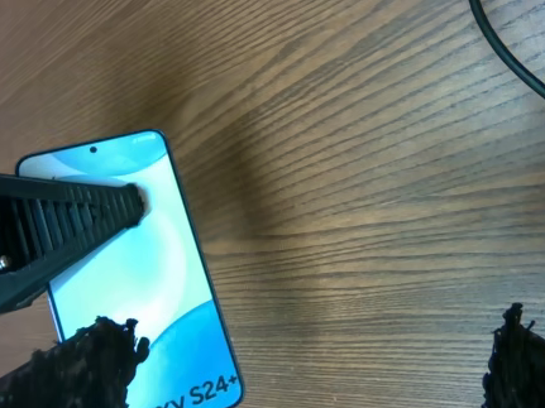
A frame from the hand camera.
Input: Estimate how much forward motion is left before the fingertips come level with the phone. Measure in centimeters.
Output: 10.1 cm
Input: Lateral shift needed to align the end effector with the phone? Measure in centimeters.
Output: Left: 9.1 cm
